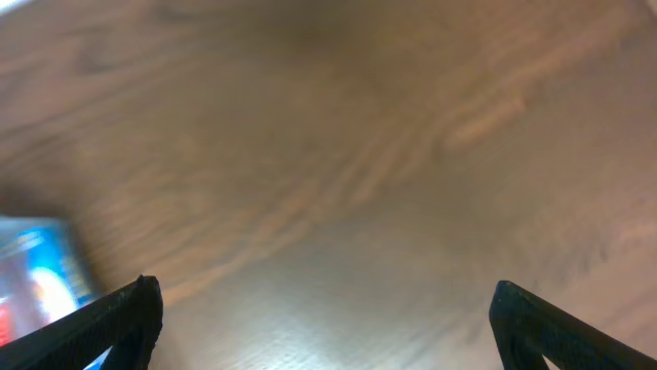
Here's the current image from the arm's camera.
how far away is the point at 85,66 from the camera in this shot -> 34 cm
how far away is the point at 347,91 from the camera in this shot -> 34 cm
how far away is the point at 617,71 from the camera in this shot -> 35 cm
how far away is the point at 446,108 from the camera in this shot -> 35 cm
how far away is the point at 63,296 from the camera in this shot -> 29 cm
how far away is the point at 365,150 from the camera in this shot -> 34 cm
